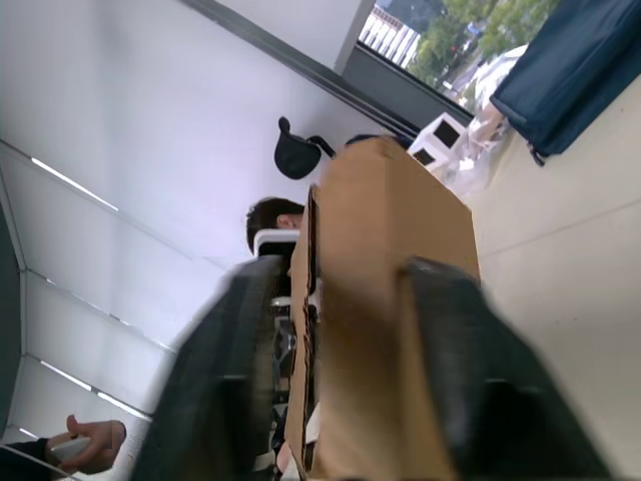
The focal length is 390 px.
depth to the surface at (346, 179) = 12cm
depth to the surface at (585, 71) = 38cm
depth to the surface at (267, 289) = 8cm
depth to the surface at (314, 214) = 11cm
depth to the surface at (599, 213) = 32cm
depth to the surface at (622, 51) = 37cm
